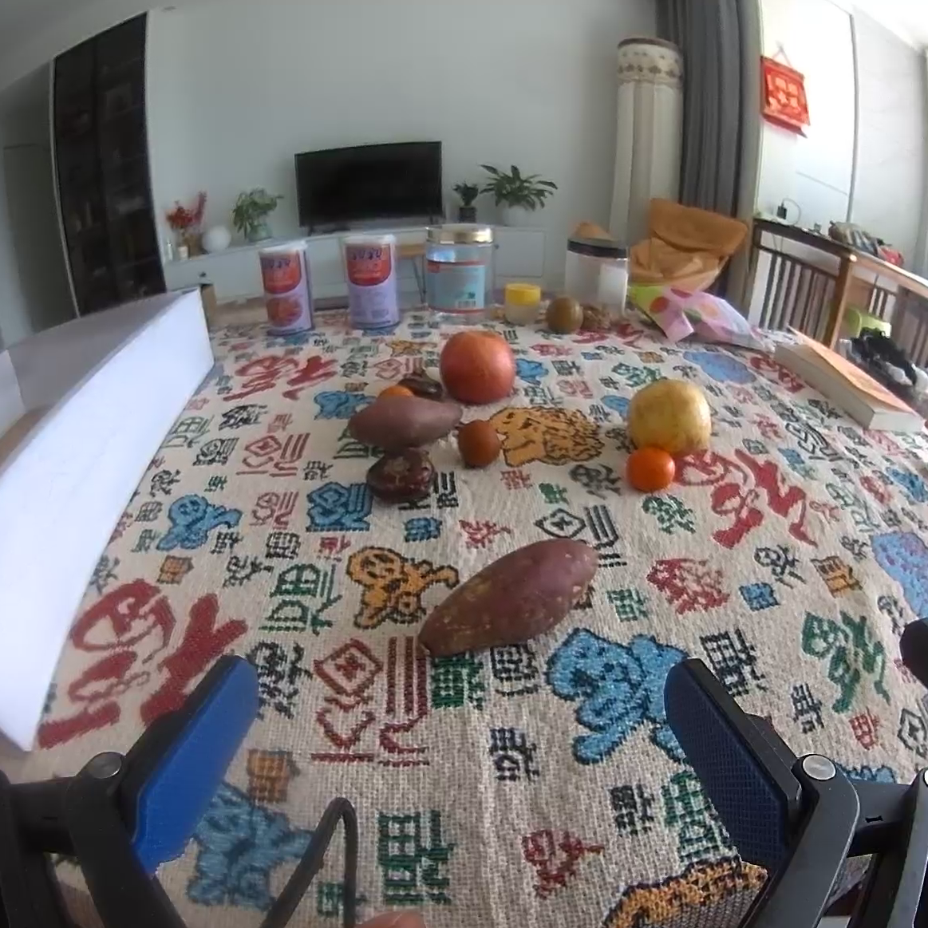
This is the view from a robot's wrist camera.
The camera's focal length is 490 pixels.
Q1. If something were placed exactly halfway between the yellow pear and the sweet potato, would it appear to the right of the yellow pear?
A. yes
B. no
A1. B

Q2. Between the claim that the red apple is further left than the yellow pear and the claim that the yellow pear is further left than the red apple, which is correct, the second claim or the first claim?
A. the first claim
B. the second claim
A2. A

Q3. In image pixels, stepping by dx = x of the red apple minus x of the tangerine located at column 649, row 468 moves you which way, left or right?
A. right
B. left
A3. B

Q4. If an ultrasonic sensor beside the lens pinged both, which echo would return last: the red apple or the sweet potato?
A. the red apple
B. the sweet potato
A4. A

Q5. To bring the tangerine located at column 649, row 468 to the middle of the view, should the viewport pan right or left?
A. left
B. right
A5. B

